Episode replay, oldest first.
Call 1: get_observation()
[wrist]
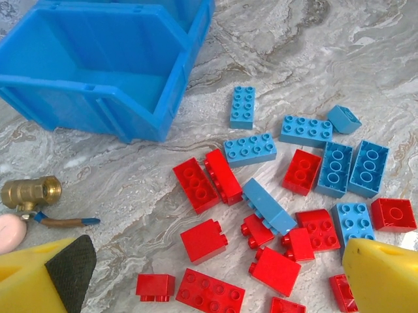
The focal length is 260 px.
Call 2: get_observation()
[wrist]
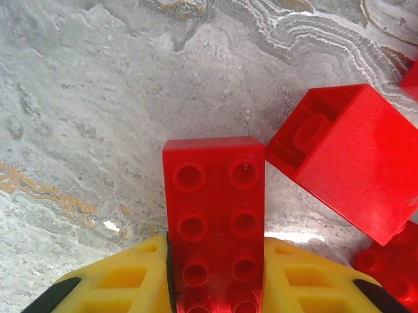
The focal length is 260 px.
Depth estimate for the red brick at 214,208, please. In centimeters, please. approx. 8.0 centimeters
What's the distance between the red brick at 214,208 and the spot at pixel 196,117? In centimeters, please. approx. 3.4 centimeters
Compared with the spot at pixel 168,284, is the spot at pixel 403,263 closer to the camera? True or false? false
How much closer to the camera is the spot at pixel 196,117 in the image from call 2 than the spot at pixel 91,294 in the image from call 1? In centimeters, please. 18.7 centimeters
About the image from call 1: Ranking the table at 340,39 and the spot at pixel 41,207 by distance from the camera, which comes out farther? the table at 340,39
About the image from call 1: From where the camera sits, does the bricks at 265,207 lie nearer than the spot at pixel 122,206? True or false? true
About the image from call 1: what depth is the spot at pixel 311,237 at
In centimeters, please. approx. 26.8 centimeters
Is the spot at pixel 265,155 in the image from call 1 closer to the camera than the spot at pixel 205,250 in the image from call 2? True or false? false
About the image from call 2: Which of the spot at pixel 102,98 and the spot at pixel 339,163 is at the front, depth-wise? the spot at pixel 339,163
